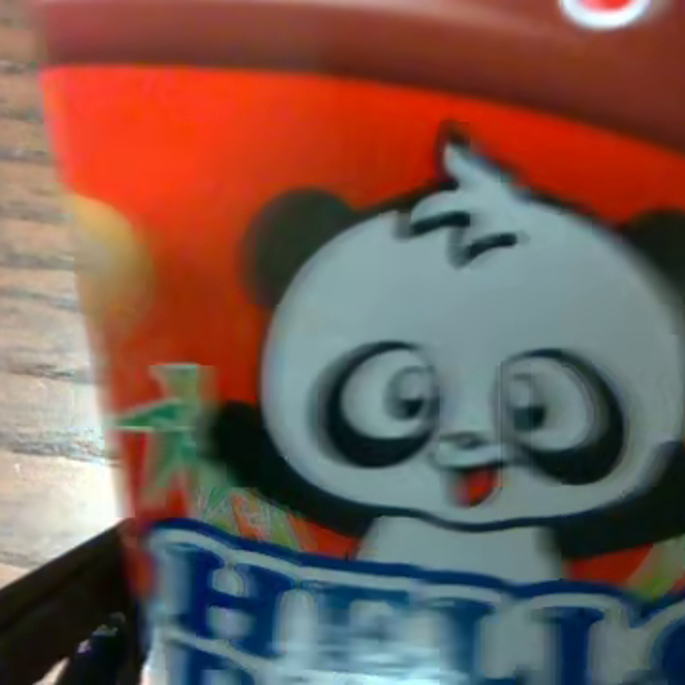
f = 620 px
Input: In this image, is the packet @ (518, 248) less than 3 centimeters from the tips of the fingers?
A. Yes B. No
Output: B. No
